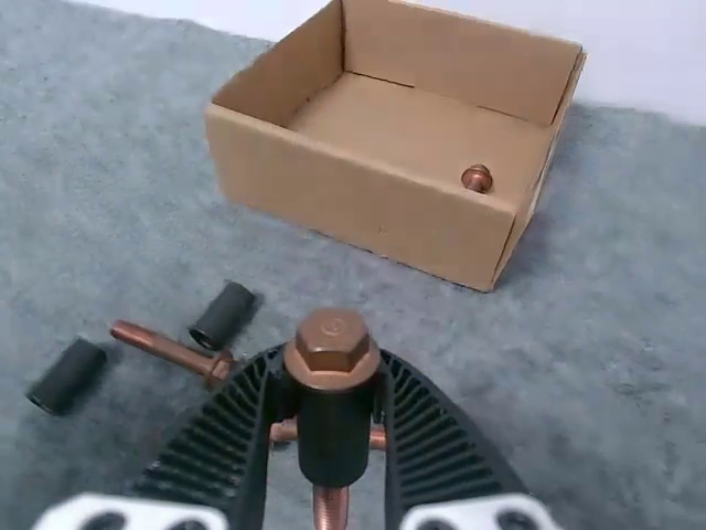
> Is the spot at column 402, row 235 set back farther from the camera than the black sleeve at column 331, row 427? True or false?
true
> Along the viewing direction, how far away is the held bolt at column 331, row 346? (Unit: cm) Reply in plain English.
The distance from the camera to the held bolt at column 331, row 346 is 11.1 centimeters.
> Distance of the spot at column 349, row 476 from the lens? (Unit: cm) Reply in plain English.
Along the camera's viewing axis, the spot at column 349, row 476 is 13.1 centimeters out.
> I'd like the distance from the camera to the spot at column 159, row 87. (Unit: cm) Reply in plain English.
In this image, the depth of the spot at column 159, row 87 is roughly 41.1 centimeters.
